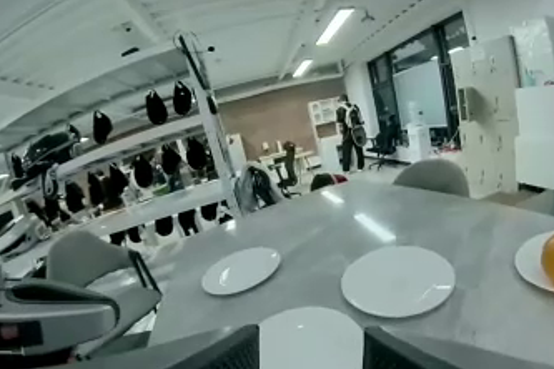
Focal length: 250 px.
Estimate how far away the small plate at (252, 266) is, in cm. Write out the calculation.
Physical size ~ 15.0 cm
Edge pixels: (205, 288), (277, 253)
Apparent size = sqrt((277 - 205)**2 + (288 - 253)**2) = 80 px
Depth = focal length * physical size / apparent size = 250 * 15.0 / 80 = 46.9 cm
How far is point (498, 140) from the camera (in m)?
2.458
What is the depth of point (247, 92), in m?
4.749
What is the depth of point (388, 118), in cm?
497.7
